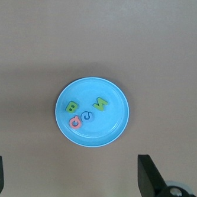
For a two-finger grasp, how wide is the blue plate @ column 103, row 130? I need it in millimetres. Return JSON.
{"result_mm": 199}

